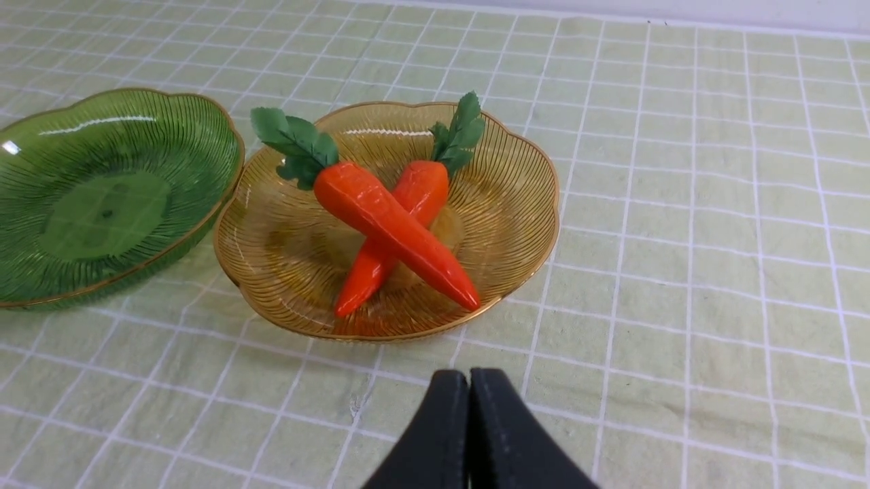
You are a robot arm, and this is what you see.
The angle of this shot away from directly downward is 43 degrees.
